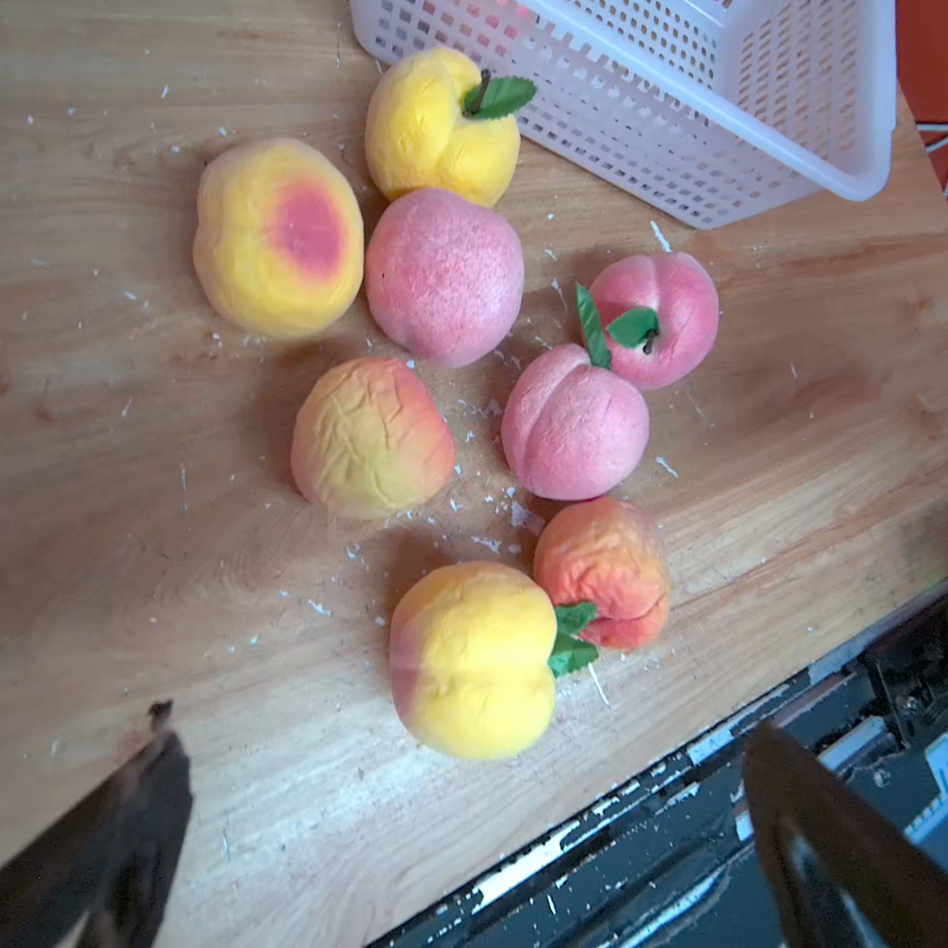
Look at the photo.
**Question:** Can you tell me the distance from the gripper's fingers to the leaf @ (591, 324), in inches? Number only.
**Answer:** 8

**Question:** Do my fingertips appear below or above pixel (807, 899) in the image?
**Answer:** Above.

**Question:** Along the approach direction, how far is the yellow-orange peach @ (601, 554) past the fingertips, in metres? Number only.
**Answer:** 0.14

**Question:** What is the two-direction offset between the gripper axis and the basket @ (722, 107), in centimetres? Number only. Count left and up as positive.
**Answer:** (-14, 12)

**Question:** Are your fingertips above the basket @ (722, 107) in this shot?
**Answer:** No.

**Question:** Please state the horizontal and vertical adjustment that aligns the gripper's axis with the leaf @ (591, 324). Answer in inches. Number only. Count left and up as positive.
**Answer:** (-3, 1)

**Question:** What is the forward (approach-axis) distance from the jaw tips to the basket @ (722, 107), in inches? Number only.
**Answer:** 10

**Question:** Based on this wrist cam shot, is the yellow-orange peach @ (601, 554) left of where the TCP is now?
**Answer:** No.

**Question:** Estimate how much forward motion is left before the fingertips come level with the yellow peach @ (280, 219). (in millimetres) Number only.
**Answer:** 166

